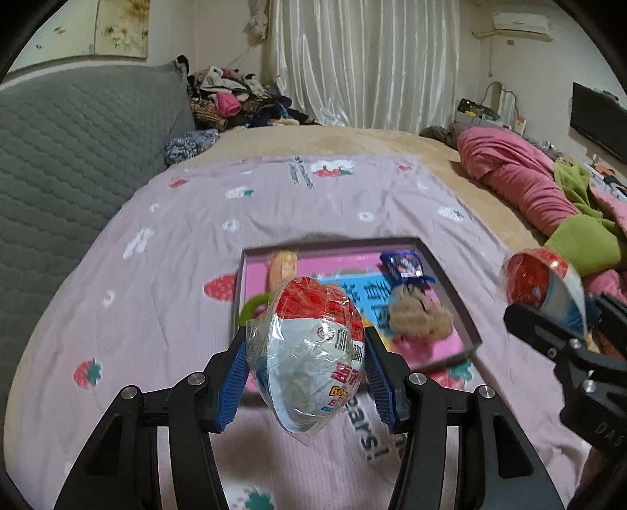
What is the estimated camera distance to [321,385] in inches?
3.18

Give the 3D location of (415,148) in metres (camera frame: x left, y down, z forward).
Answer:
(-0.534, -0.610, 1.033)

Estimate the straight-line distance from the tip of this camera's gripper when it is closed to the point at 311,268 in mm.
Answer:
254

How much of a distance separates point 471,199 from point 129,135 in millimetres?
1228

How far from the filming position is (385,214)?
0.49 metres

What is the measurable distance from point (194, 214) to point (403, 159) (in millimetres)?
748

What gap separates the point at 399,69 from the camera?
1.80 m

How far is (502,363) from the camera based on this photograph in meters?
0.23

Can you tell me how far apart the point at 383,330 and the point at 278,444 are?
19.0 cm

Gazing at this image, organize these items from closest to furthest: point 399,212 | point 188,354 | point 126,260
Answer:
point 188,354 → point 126,260 → point 399,212

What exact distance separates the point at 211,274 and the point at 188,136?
1.04 meters

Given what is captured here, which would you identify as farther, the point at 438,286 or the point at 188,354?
the point at 438,286

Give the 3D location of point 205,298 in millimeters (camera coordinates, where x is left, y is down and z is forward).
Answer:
(154, 44, 334)

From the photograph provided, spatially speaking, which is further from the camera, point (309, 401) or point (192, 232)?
point (192, 232)

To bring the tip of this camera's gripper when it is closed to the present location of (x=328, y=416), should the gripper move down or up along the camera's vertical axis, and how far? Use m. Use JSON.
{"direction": "down", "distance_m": 0.025}

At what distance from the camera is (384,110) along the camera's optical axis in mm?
2120

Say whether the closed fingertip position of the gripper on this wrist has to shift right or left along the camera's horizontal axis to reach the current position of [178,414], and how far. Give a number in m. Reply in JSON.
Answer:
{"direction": "left", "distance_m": 0.039}

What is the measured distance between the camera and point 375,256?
0.40 metres

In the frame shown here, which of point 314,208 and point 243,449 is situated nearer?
point 243,449

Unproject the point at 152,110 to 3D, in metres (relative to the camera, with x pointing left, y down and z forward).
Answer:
(0.725, -0.727, 0.758)

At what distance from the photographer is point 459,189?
2.175ft

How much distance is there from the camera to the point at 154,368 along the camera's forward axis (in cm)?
24.2

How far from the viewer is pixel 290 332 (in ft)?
0.29

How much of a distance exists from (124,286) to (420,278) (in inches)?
19.27

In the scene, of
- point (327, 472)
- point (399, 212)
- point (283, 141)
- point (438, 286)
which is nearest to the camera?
point (327, 472)

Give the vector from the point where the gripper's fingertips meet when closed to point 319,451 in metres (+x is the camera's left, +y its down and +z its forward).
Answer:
(-0.010, 0.147, 0.061)

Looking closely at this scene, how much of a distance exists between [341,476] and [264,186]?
1.964ft
